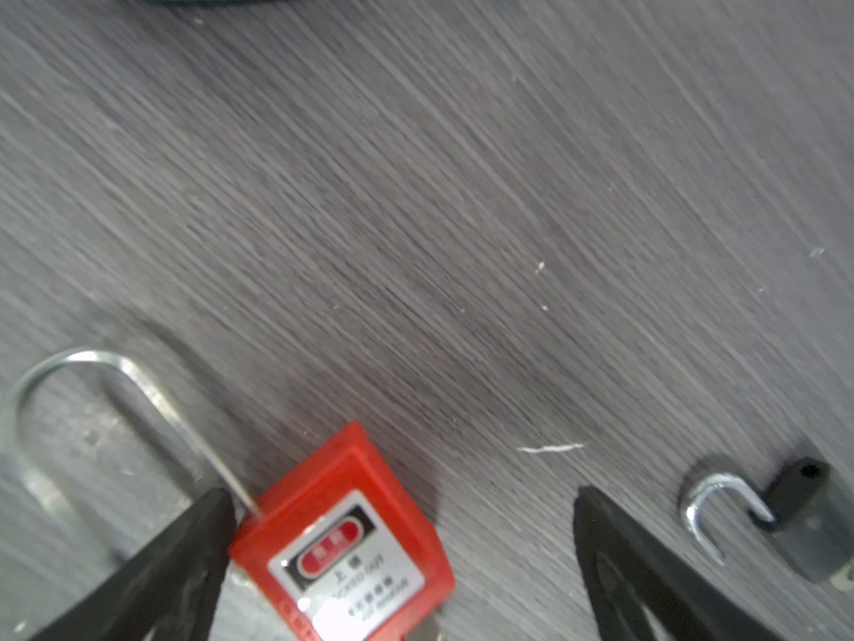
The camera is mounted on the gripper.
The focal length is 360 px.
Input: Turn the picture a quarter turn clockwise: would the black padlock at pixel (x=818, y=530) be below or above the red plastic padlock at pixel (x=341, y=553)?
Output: below
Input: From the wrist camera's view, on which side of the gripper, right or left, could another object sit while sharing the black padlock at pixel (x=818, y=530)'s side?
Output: right
